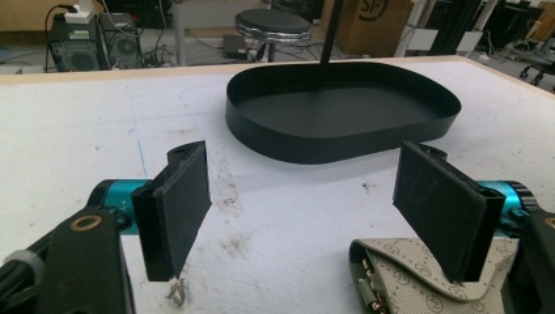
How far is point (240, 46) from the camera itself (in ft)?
7.253

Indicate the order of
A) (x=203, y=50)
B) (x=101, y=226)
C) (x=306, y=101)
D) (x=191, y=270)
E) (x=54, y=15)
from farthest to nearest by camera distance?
(x=203, y=50) > (x=54, y=15) > (x=306, y=101) > (x=191, y=270) > (x=101, y=226)

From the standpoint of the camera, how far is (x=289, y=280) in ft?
0.566

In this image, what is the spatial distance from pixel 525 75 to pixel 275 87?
12.406ft

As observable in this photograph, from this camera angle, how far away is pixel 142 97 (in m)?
0.320

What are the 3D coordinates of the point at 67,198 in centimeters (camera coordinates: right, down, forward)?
(-14.8, 2.9, 19.8)

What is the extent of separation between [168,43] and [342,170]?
2.108m

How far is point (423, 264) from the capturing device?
0.519ft

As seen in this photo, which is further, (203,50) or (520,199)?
(203,50)

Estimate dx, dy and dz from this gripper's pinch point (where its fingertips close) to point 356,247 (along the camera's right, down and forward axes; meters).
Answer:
(0.041, 0.050, 0.067)

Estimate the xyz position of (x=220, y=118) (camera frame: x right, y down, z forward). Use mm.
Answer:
(-62, -42, 306)

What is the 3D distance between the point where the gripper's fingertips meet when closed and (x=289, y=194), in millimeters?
119

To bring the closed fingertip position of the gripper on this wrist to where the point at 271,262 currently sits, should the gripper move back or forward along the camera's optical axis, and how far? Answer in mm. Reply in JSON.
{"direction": "forward", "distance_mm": 67}

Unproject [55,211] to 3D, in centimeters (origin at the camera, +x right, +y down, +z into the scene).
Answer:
(-14.9, 3.6, 18.9)

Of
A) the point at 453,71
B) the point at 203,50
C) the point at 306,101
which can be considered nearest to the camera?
the point at 306,101

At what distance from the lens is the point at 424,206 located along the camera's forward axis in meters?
0.091

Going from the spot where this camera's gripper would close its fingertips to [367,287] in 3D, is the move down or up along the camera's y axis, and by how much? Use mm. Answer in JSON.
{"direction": "down", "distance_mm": 66}

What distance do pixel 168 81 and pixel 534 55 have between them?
14.296 feet

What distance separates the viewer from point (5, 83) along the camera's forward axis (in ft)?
1.002

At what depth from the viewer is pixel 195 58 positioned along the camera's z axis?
198.7cm

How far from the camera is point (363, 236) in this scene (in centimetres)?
20.7

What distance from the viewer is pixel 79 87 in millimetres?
321

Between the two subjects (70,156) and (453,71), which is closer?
(70,156)

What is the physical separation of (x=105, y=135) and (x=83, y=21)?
4.731 ft

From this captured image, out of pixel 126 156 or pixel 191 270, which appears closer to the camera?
pixel 191 270

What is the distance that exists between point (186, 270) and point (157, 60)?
6.387ft

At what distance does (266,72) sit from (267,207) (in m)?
0.194
